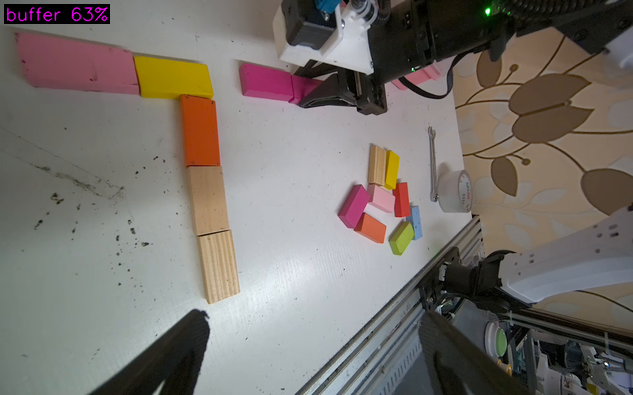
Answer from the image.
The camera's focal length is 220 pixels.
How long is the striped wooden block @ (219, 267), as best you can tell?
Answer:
Approximately 5.9 cm.
